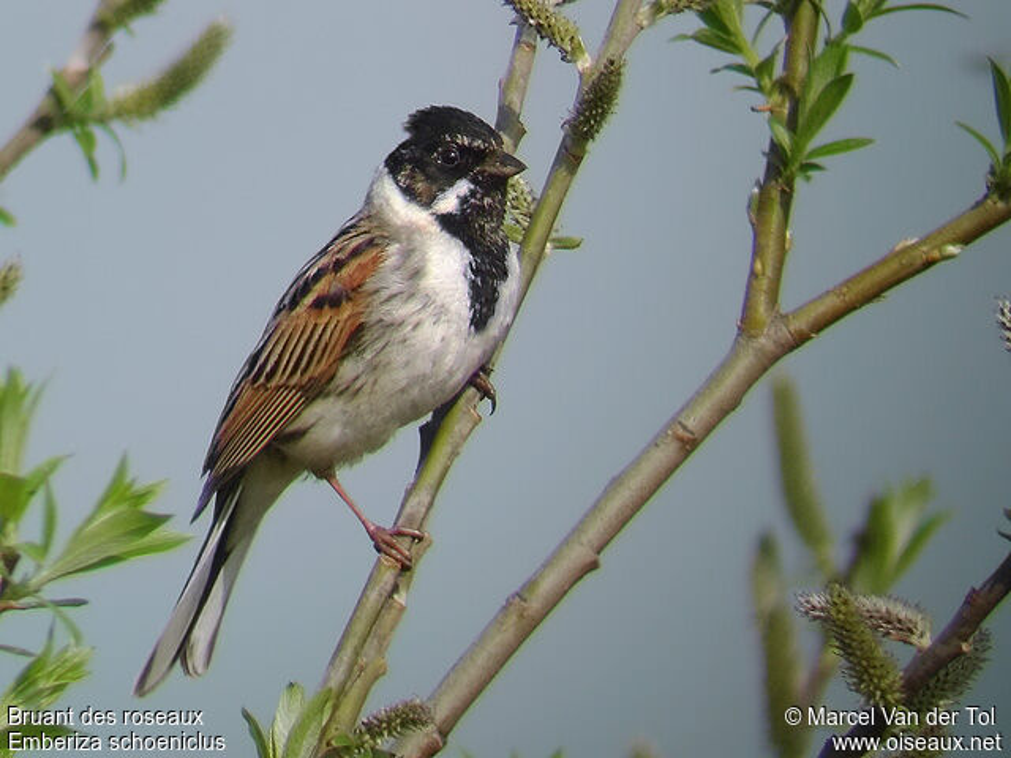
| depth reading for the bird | 47.6 cm |
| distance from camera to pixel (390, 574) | 31.2 cm |
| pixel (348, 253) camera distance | 48.6 cm |
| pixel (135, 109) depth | 32.7 cm |
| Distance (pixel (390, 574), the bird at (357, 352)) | 16.8 cm |
